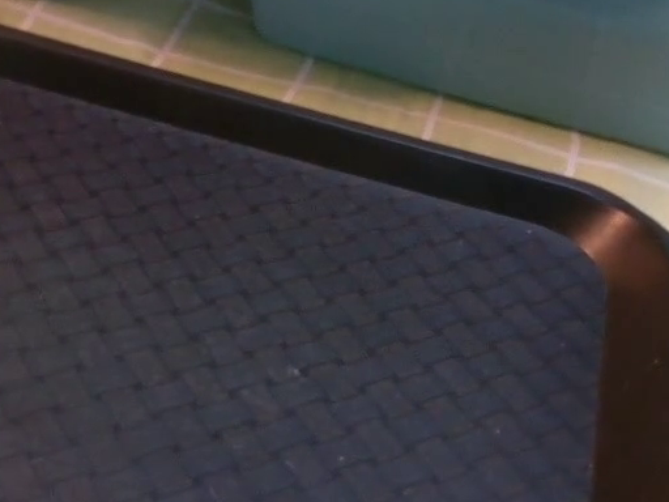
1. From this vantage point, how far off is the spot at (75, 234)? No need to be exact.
31 cm
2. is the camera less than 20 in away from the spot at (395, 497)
Yes
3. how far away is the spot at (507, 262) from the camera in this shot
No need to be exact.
32 cm
